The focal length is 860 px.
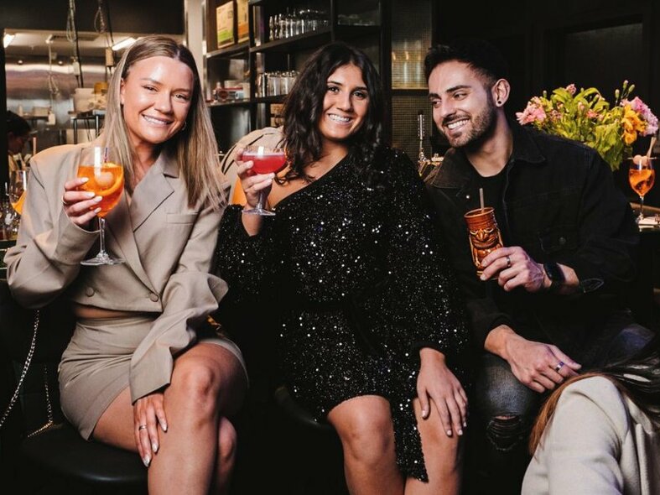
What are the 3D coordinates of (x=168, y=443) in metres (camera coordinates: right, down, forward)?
(-0.37, 0.45, 1.96)

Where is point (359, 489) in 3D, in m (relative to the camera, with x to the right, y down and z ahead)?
(0.08, 0.62, 2.19)

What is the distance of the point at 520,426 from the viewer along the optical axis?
2.00 m

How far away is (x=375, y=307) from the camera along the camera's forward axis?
8.09 ft

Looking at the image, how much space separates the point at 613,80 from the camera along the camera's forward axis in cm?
634

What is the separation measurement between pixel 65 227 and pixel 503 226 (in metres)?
1.24

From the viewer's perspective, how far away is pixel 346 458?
221 cm

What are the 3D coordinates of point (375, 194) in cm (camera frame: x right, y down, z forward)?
(13, -16, 252)

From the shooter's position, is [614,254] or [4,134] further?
[4,134]

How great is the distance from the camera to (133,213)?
233cm

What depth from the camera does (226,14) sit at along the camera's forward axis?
8366 millimetres

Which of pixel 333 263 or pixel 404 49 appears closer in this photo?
pixel 333 263

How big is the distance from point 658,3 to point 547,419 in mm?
4552

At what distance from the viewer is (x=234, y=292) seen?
94.8 inches

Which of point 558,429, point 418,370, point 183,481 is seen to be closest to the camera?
point 558,429

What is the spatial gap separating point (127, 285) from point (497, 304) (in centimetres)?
108

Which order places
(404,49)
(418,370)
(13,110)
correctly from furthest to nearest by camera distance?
(13,110) → (404,49) → (418,370)

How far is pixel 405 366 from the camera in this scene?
7.66 feet

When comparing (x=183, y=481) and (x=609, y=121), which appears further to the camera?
(x=609, y=121)

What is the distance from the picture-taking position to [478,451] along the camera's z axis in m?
2.34

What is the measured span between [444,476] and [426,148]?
13.3 ft

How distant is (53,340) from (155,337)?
13.8 inches

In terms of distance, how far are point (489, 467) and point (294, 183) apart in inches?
38.9
